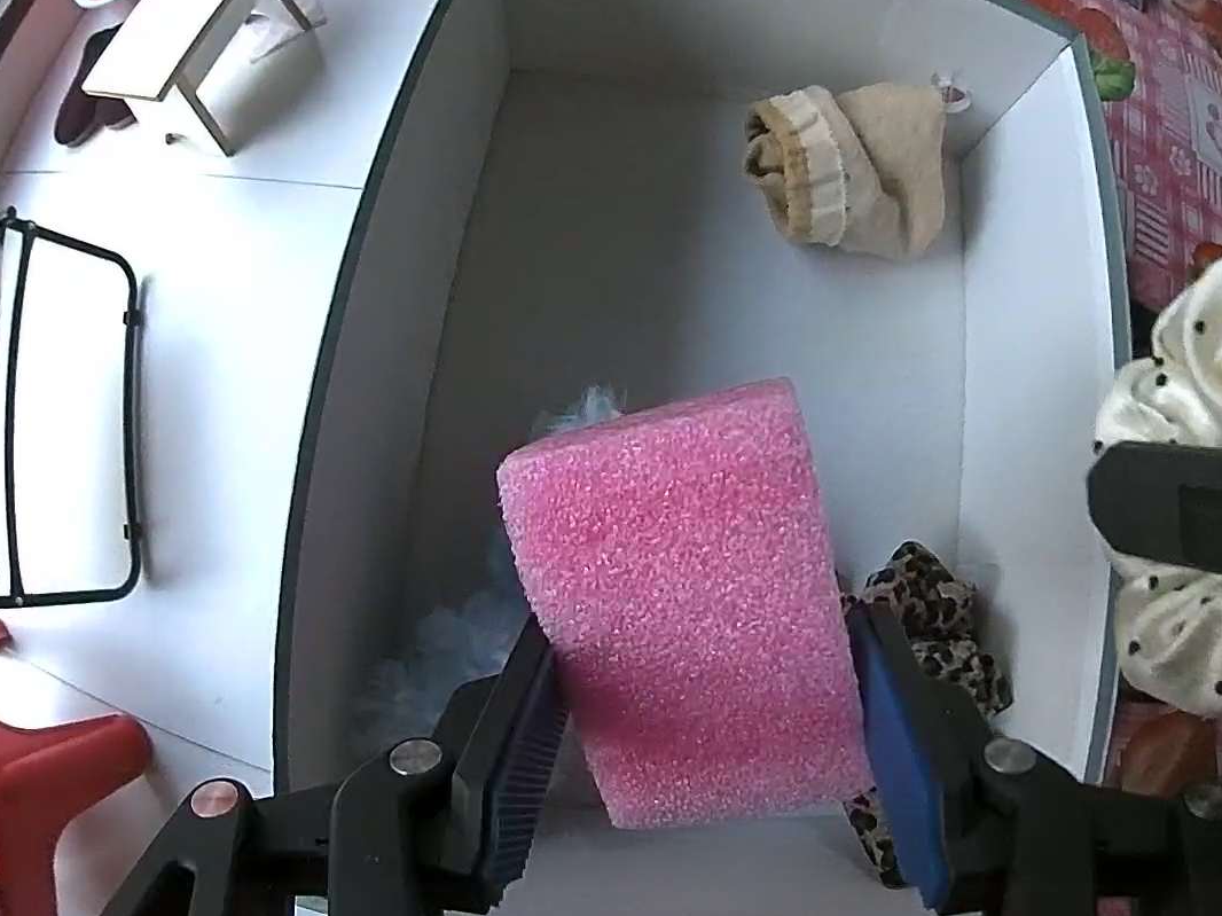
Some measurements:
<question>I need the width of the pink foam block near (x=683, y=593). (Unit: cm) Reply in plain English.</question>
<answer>The real-world width of the pink foam block near (x=683, y=593) is close to 4.4 centimetres.</answer>
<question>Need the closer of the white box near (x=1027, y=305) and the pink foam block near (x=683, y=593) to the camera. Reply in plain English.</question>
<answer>In the comparison between the white box near (x=1027, y=305) and the pink foam block near (x=683, y=593), the closer to the camera is the pink foam block.</answer>
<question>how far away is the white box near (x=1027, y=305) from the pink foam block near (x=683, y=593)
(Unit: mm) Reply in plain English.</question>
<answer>Straight-line distance, the pink foam block near (x=683, y=593) to the white box near (x=1027, y=305): 183 millimetres.</answer>
